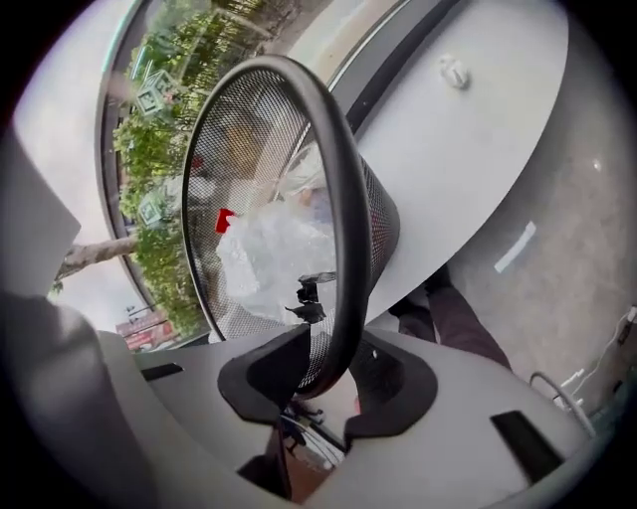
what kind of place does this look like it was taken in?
it looks like an indoor space with a smooth grey floor and greenery visible through a window.
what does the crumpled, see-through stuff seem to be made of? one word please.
plastic
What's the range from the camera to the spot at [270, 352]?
Seen from the camera, the spot at [270, 352] lies at a depth of 0.064 metres.
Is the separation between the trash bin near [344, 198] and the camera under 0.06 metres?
yes
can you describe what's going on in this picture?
a gripper with black fingertips is at the rim of a dark mesh bin that has crumpled clear plastic and other bits of trash inside. behind it there's a pale rounded tabletop, with someone's dark-trousered leg nearby. green plants show on the left and a grey floor is on the right.
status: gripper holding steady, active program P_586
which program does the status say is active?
the active program is P_586.
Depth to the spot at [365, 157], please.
The distance from the camera to the spot at [365, 157] is 0.271 metres.
